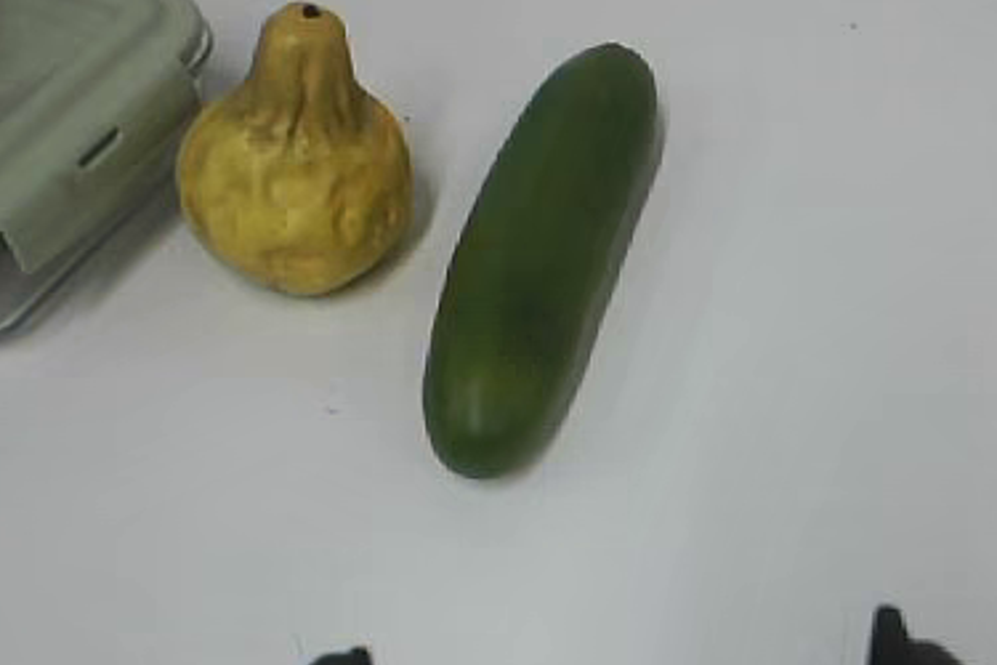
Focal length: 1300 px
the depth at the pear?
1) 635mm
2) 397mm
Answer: 2) 397mm
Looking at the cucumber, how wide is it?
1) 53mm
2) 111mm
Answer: 1) 53mm
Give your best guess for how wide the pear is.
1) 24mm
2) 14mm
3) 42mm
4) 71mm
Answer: 4) 71mm
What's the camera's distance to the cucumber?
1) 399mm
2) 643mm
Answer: 1) 399mm
